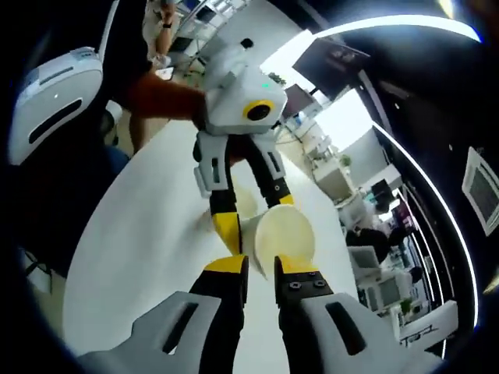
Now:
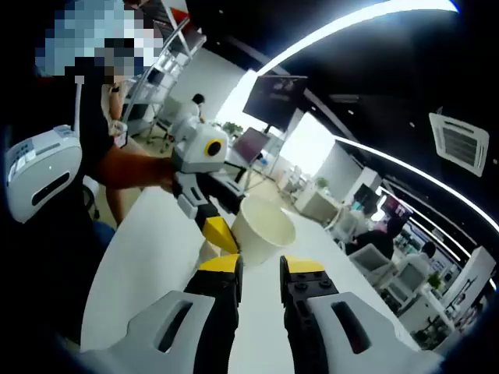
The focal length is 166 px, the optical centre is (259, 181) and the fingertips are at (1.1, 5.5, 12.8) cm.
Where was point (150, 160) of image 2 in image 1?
[185, 92]
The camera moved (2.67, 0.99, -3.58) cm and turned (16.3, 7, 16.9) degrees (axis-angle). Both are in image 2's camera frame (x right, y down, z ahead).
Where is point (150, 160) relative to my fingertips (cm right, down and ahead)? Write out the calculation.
Same point in image 1: (185, 92)
Lens distortion: too large to triangulate
Depth by eye ≈ 25.4 cm
Right of the camera ≈ -19.8 cm
Down from the camera ≈ -3.8 cm
From the fingertips = (right, down, depth) - fingertips = (-19.8, -3.8, 25.4) - (1.1, 5.5, 12.8) = (-20.9, -9.3, 12.6) cm
Is that point where the fingertips would close? no
